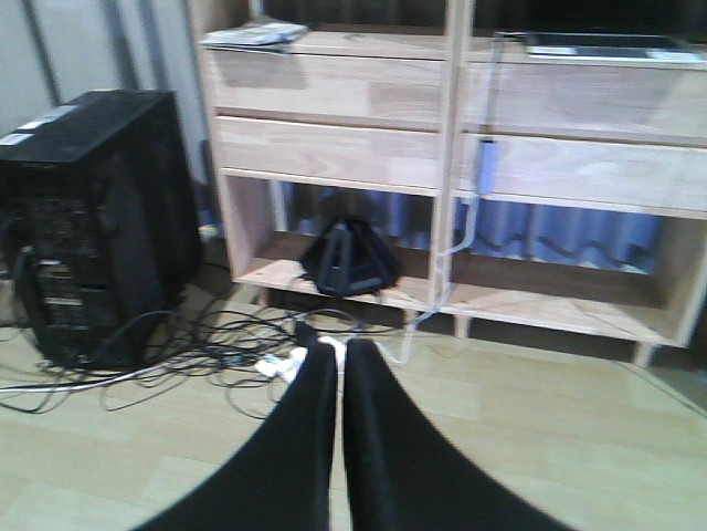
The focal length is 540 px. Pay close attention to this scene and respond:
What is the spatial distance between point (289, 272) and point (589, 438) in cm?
88.4

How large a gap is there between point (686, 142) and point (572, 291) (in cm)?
54.3

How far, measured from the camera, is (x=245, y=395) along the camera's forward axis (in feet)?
4.46

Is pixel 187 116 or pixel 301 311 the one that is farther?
pixel 187 116

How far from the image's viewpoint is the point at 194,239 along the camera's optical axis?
69.96 inches

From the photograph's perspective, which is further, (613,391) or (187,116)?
(187,116)

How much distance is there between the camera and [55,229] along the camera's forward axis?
48.36 inches

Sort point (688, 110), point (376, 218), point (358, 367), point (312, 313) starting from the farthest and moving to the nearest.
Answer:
1. point (376, 218)
2. point (312, 313)
3. point (688, 110)
4. point (358, 367)

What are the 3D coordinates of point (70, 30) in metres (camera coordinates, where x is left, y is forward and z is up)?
(0.873, 1.777, 0.688)

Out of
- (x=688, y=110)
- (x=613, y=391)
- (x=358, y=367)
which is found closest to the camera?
(x=358, y=367)

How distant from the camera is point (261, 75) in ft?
4.13

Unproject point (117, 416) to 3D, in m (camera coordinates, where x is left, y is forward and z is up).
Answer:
(0.536, 1.324, -0.418)

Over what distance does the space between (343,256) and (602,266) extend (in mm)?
796

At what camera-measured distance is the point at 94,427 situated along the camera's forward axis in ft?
4.25

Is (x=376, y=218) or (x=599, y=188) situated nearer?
(x=599, y=188)

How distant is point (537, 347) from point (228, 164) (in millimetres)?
964

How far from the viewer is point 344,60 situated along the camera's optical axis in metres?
1.19

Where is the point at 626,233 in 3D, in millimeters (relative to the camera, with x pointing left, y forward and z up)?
(-823, 1575, 26)

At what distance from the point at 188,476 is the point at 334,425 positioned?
4.035 ft

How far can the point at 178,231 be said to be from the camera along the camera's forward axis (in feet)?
5.42

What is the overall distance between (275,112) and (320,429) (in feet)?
4.18

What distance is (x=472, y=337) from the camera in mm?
1536

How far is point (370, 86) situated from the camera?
3.943ft
